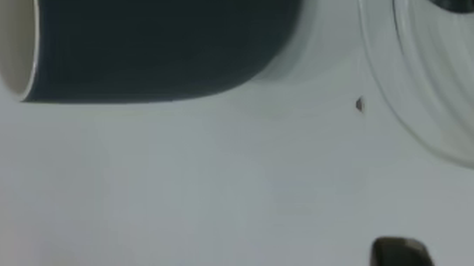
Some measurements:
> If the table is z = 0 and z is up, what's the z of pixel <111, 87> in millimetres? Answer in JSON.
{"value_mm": 62}
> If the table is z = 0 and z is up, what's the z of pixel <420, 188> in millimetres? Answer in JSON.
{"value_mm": 0}
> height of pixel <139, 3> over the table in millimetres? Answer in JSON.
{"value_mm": 57}
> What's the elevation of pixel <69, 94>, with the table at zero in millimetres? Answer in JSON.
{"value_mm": 74}
